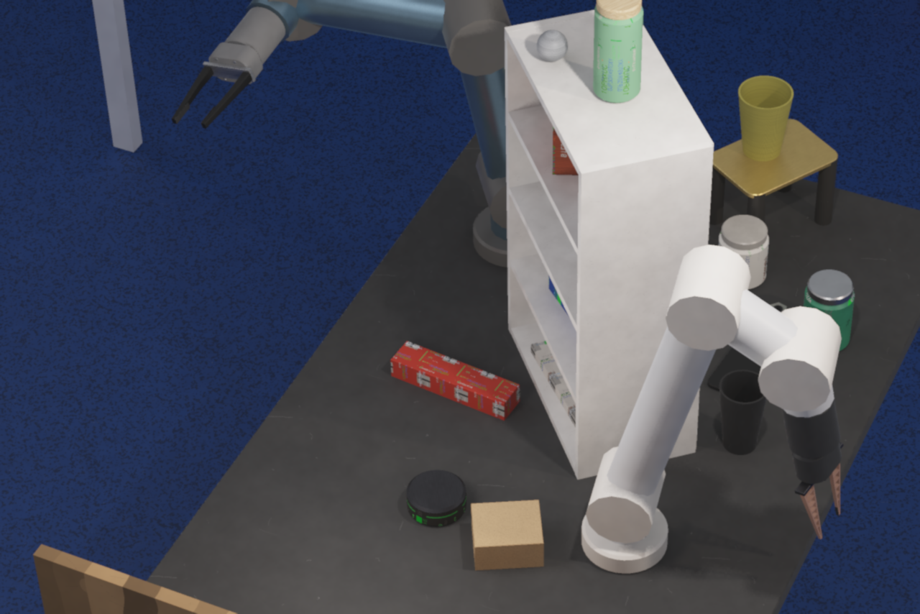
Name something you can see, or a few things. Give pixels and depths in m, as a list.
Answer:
- jar (617, 49): 3.337 m
- box (455, 380): 3.786 m

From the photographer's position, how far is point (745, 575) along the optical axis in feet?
11.606

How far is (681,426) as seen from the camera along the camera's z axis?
338.5 cm

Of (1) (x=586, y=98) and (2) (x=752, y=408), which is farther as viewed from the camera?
(2) (x=752, y=408)

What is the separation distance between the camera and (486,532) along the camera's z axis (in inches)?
139.42

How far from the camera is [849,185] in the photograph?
538.5 centimetres

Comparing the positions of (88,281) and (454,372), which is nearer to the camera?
(454,372)

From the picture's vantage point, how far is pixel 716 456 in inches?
146.00

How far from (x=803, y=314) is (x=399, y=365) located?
2.548 feet

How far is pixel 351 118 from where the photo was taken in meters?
5.589

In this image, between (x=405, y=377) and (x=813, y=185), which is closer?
(x=405, y=377)

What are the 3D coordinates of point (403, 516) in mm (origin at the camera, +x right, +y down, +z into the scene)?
(-80, 298, 3634)

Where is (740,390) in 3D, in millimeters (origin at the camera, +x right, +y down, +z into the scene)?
(406, 121, 3695)

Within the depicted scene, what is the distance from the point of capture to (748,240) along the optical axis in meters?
3.910

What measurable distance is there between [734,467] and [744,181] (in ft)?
1.666

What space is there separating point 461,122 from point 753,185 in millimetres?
1692

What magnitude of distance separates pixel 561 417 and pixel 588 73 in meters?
0.567

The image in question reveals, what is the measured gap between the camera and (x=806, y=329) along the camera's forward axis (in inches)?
127.42
